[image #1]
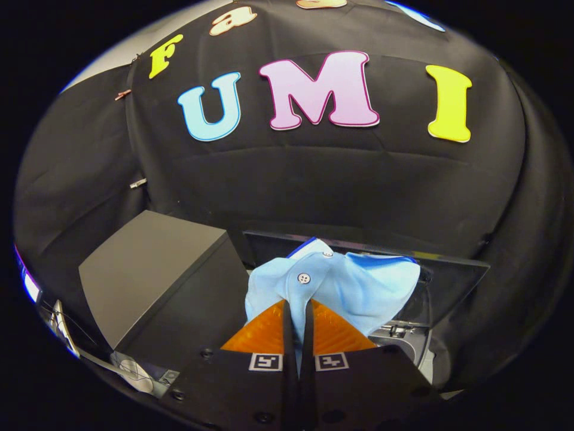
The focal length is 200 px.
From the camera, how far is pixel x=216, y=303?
11.4 in

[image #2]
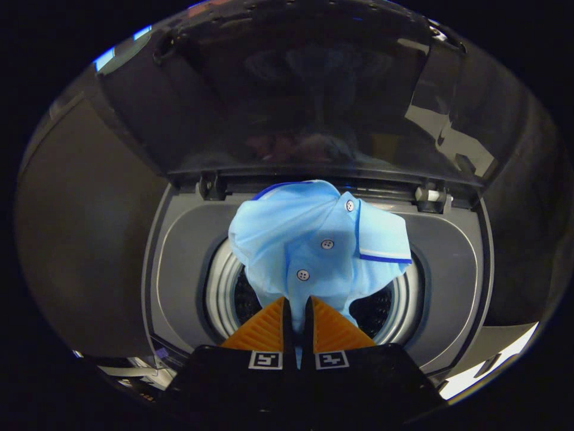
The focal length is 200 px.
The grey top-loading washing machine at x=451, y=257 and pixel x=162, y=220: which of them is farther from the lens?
Pixel x=162, y=220

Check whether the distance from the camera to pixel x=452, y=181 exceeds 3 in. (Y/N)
Y

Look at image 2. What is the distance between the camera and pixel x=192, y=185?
10.5 in

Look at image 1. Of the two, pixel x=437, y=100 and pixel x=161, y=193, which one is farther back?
Pixel x=161, y=193

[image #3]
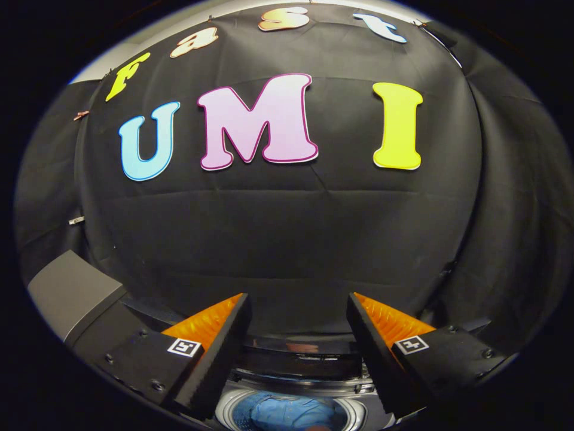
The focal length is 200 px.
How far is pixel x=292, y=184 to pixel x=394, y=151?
12.9 in

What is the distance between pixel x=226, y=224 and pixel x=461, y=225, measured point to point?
34.3 in

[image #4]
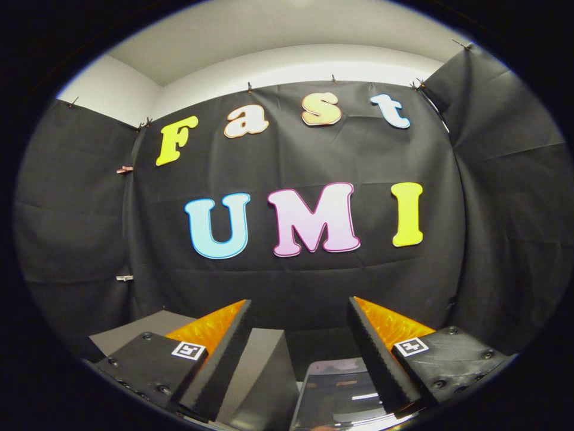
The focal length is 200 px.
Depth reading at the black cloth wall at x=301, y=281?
31.3 in

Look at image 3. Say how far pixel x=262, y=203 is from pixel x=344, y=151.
11.8 in

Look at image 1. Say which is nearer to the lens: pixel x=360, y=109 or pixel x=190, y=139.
Pixel x=360, y=109

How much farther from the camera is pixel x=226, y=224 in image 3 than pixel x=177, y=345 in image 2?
18.1 in

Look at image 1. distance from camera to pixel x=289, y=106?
22.1 in

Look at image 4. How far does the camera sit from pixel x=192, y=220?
33.7 in

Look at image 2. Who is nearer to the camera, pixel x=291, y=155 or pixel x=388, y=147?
Pixel x=388, y=147

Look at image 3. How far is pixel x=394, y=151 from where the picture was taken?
19.1 in

